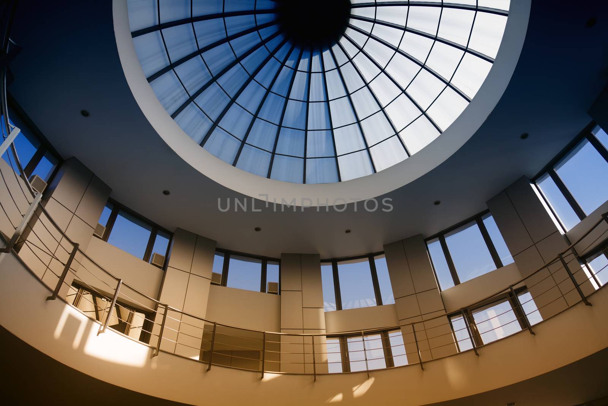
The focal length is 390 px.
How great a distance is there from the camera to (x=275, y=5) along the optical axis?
514 inches

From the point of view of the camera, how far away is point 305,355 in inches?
560

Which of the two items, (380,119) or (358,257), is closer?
(380,119)

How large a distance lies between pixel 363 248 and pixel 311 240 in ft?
8.08

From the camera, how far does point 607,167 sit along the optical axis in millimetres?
11781

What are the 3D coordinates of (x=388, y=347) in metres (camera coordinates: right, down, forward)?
(3.12, 5.37, 14.38)

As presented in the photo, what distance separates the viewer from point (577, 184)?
12.7 m

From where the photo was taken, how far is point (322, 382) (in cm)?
1020

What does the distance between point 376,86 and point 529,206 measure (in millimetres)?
6893

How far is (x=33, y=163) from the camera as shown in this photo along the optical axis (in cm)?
1155

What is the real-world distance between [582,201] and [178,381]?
12.9 m

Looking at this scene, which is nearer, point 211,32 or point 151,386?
point 151,386

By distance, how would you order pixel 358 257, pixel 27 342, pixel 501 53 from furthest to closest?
pixel 358 257, pixel 501 53, pixel 27 342

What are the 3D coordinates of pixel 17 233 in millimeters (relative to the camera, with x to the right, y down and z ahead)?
(-4338, 466, 5867)

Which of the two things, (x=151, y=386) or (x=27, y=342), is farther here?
(x=151, y=386)

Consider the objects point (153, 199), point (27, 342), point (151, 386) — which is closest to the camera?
point (27, 342)

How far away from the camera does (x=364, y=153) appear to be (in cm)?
1538

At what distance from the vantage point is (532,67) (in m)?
10.5

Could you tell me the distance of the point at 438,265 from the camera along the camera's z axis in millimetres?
15750

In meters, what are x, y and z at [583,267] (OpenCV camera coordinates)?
(8.30, 1.92, 11.53)

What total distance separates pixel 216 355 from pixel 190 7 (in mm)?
12620

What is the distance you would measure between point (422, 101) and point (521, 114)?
3.38 metres

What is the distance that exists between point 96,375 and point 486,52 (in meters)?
13.3
